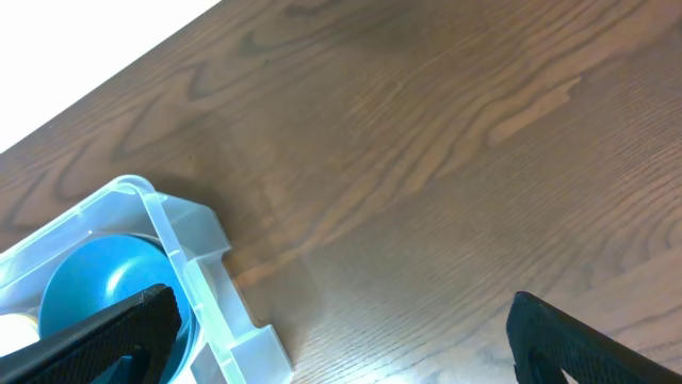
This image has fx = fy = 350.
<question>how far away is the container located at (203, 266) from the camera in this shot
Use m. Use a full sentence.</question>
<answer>Looking through the camera, the container located at (203, 266) is about 0.346 m away.</answer>
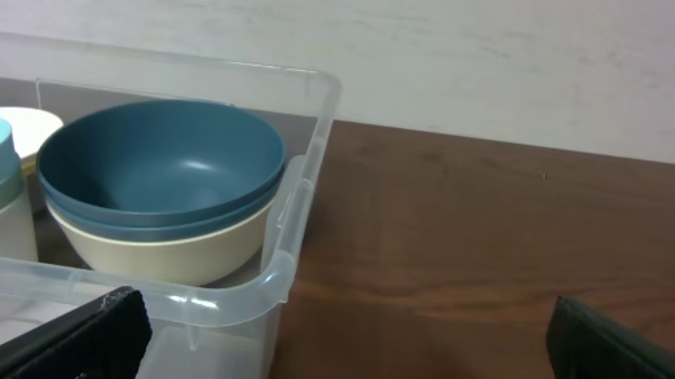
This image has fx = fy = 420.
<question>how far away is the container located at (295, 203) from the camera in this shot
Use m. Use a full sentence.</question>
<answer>Looking through the camera, the container located at (295, 203) is about 0.229 m away.</answer>
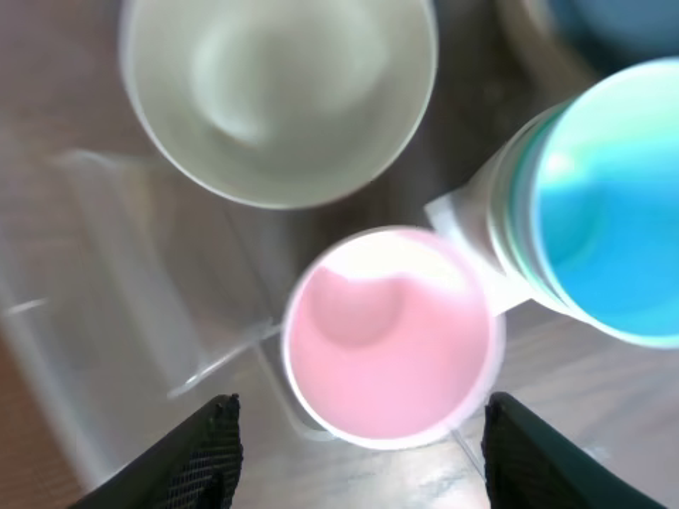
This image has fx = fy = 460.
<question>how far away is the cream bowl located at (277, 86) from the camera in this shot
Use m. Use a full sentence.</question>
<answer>Looking through the camera, the cream bowl located at (277, 86) is about 0.223 m away.</answer>
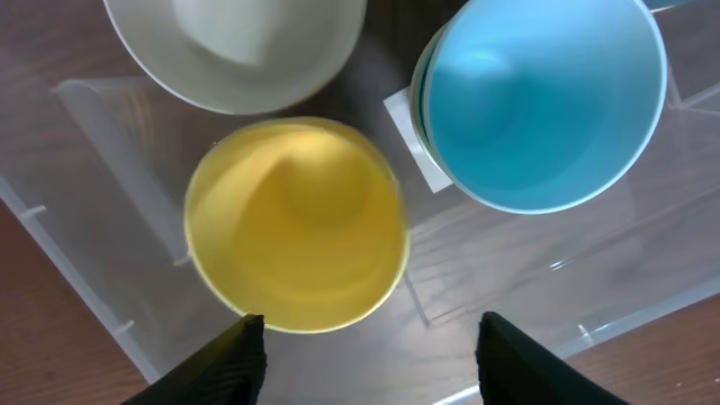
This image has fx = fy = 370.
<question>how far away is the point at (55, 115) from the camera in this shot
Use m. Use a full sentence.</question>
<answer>Looking through the camera, the point at (55, 115) is about 0.248 m away.</answer>
